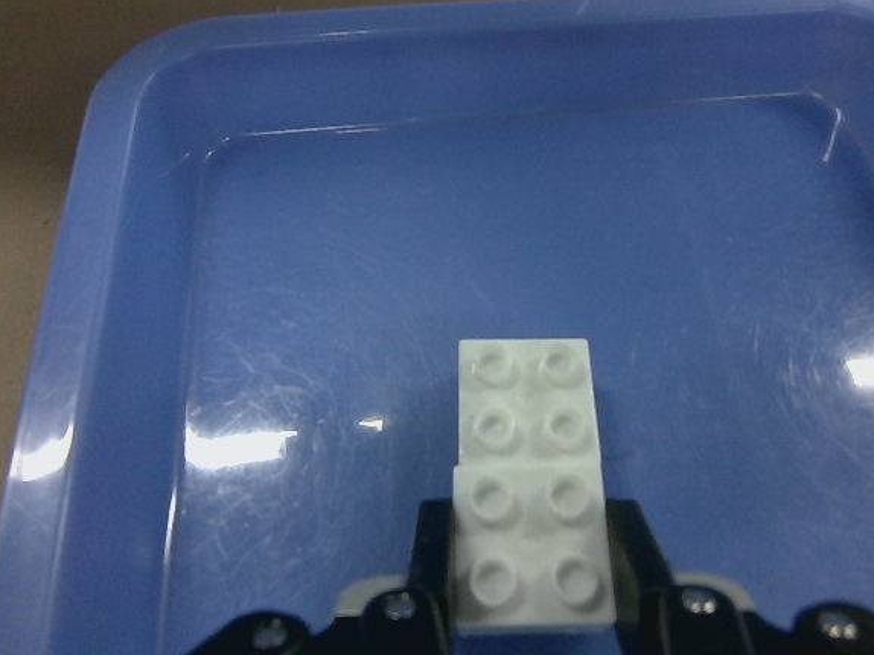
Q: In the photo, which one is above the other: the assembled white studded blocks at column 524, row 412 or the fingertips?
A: the assembled white studded blocks at column 524, row 412
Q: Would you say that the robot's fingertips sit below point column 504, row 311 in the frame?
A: yes
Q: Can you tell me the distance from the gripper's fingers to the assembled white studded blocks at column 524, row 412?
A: 3.1cm
